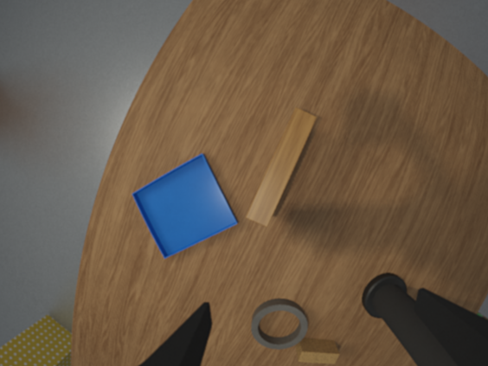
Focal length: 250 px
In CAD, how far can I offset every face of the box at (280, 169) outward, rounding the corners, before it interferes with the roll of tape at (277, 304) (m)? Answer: about 0.151 m
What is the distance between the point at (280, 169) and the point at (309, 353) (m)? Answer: about 0.325 m
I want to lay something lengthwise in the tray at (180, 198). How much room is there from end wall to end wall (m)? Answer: about 0.139 m
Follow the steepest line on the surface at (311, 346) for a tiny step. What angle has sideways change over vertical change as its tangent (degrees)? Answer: about 0 deg
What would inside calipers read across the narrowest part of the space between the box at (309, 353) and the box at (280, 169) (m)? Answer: about 0.246 m
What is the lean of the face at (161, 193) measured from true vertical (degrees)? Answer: about 90 deg
